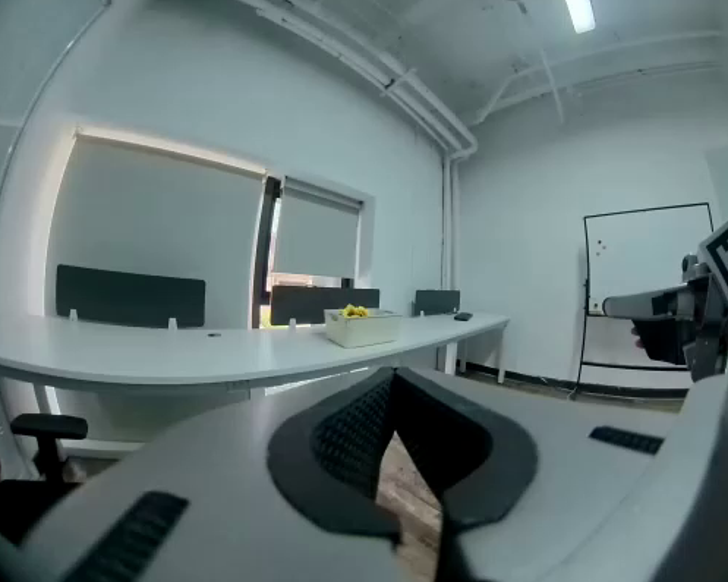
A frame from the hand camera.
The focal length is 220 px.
Operator: What is the distance between the camera and the spot at pixel <301, 260>, in meters?
Robot: 1.6
Operator: What's the camera's distance to the spot at pixel <484, 123>, in meters?
Robot: 2.2
Operator: Is it the spot at pixel <211, 378> or the spot at pixel <506, 247> that's farther from the camera?
Robot: spot at pixel <506, 247>
Operator: I'd like to know the distance between the spot at pixel <211, 291> and the spot at pixel <377, 78>. Use meters.
Robot: 2.0
Operator: How far does the spot at pixel <211, 291> lie from the point of view of this shot, in meters?
Robot: 1.2
Operator: Give me the depth of the spot at pixel <377, 78>. Use meters.
Robot: 1.3
Operator: Find the depth of the spot at pixel <365, 348>. Use meters.
Robot: 1.0
